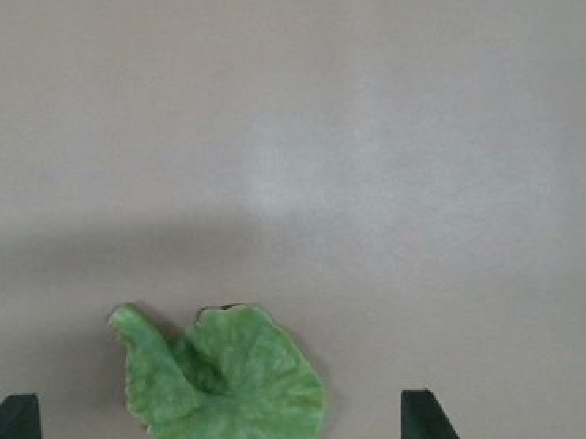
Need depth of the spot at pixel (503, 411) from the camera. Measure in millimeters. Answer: Looking through the camera, the spot at pixel (503, 411) is about 394 millimeters away.
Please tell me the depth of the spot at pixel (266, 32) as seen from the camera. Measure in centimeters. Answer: The spot at pixel (266, 32) is at a depth of 38.8 centimeters.
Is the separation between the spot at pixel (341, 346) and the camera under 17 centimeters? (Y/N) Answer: N
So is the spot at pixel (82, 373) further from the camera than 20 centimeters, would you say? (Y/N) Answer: Y
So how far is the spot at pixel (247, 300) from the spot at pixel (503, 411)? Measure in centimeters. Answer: Going straight from the spot at pixel (247, 300) to the spot at pixel (503, 411) covers 17.3 centimeters.
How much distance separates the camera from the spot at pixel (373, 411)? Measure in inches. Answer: The spot at pixel (373, 411) is at a depth of 15.4 inches.
